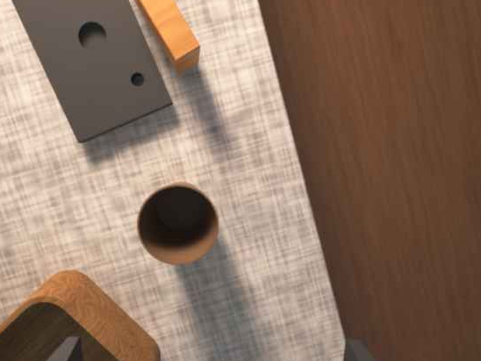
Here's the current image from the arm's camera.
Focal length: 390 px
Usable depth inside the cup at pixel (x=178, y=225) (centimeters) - 10.3cm
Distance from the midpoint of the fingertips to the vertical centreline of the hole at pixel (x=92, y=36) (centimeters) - 20.6cm
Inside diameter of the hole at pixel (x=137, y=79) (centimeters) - 1.5cm
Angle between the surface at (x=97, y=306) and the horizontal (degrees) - 90 deg
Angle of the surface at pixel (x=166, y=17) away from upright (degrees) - 90 deg
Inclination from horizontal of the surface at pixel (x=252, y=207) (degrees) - 0 deg
